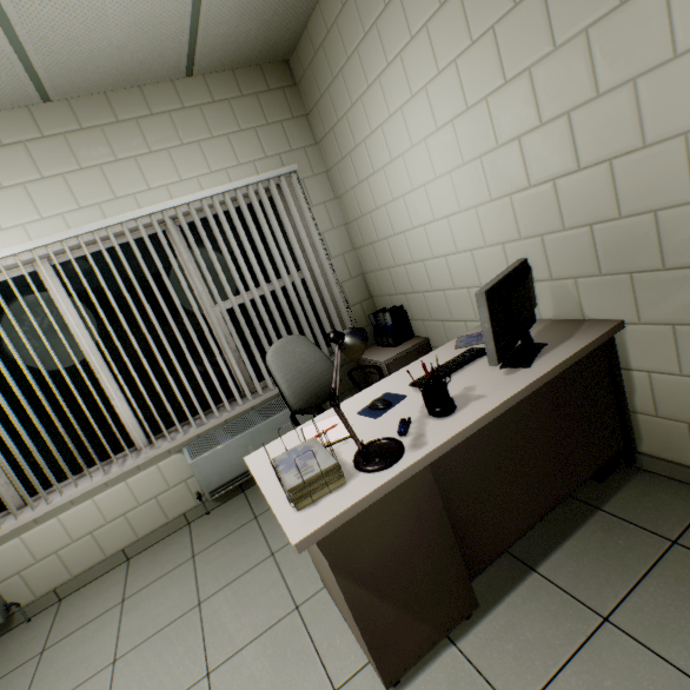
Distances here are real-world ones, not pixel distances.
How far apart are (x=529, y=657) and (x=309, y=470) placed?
3.65 ft

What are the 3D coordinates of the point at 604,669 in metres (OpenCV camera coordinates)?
(0.91, 1.14, 1.35)

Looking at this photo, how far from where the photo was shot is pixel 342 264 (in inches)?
143

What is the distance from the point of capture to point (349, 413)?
76.8 inches

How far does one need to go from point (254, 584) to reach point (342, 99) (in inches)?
136

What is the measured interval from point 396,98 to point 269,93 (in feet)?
4.49

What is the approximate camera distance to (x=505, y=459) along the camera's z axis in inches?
67.3

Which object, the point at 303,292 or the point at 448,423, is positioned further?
the point at 303,292

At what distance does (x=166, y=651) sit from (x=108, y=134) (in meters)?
3.40

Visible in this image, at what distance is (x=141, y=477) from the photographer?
9.79 feet

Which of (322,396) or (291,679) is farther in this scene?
(322,396)

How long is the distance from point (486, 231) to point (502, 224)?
0.12 m

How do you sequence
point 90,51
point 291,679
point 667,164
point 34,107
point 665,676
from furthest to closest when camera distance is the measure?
point 34,107 > point 90,51 > point 291,679 > point 667,164 > point 665,676

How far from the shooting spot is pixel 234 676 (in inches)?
69.6

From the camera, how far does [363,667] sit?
5.30 feet

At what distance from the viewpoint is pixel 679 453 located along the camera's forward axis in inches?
74.9

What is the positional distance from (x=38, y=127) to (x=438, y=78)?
268 cm

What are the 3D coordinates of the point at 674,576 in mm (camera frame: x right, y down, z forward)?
(1317, 928, 1548)

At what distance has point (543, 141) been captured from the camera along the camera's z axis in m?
1.81

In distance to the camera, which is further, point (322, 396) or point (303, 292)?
point (303, 292)

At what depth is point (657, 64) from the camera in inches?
54.3

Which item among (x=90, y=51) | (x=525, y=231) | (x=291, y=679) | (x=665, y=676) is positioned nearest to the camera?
(x=665, y=676)

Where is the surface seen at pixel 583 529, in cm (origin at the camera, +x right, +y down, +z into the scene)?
(116, 90, 188)
